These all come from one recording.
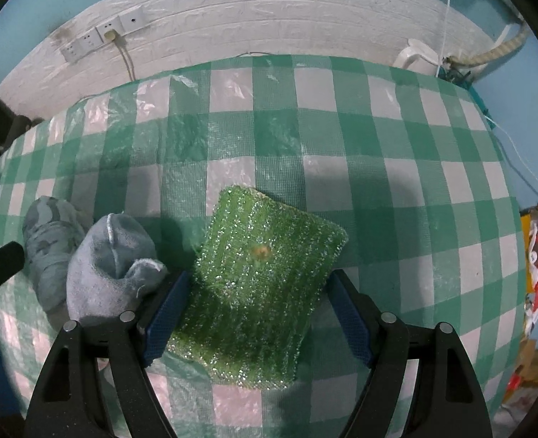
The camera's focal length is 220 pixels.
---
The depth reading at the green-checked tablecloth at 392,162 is 13.6 cm.
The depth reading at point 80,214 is 12.1 cm.
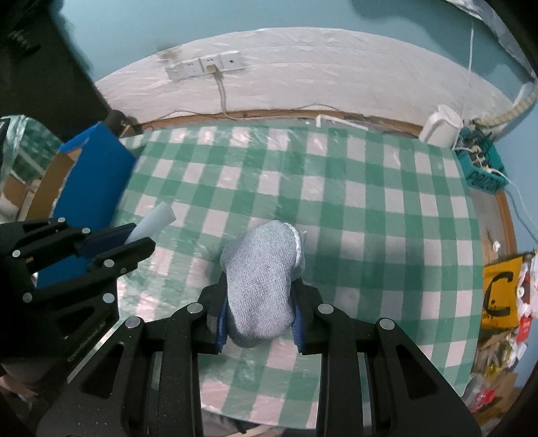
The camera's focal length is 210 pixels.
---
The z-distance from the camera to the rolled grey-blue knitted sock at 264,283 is 8.4 cm.
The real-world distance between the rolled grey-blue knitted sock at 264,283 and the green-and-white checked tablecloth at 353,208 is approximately 21.2 cm.
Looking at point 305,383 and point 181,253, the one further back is point 181,253.
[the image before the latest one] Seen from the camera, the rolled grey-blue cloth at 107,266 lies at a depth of 7.4 cm.
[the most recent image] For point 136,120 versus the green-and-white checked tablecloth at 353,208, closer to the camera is the green-and-white checked tablecloth at 353,208.
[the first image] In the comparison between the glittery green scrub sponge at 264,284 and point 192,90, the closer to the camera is the glittery green scrub sponge at 264,284.
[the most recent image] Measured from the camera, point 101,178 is 26.6 cm away.
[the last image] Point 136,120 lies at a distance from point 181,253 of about 112.5 cm.
